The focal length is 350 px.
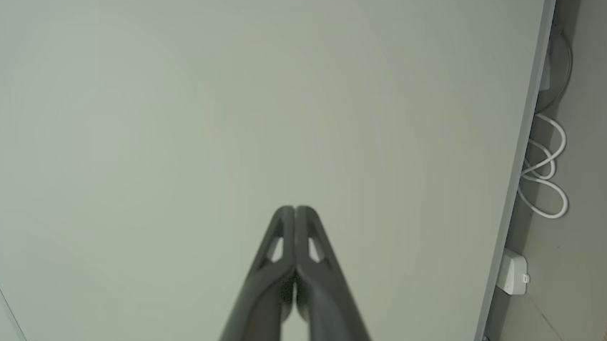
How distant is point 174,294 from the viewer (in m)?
0.781

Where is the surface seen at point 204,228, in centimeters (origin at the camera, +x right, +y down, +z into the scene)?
(-20.8, 12.2, 72.0)

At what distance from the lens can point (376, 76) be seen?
0.620 meters

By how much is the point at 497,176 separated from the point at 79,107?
802mm

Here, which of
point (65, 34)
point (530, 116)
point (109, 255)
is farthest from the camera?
point (109, 255)

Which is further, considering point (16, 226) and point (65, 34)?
point (16, 226)

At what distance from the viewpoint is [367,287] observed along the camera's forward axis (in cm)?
78.6

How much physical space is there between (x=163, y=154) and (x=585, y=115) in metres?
0.759

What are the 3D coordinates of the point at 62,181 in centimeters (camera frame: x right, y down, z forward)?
(-47.5, 2.1, 67.0)

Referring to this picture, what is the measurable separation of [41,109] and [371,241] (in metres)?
0.682

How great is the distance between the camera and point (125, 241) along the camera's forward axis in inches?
28.59

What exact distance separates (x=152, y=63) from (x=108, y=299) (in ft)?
1.812

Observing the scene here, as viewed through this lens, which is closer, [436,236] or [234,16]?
[234,16]

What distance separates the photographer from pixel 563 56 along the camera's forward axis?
64.4cm

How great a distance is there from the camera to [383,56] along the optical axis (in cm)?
61.0

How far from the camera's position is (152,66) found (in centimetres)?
60.5

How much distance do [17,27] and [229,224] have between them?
0.497 m

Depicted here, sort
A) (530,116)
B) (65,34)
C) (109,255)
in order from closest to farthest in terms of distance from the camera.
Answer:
(65,34) → (530,116) → (109,255)

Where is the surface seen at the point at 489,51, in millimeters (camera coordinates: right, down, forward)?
(317, -204, 610)

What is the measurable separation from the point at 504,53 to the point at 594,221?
32.6 centimetres

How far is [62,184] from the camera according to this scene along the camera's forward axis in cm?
67.2

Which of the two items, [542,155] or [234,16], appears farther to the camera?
[542,155]

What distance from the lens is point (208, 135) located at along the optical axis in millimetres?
651
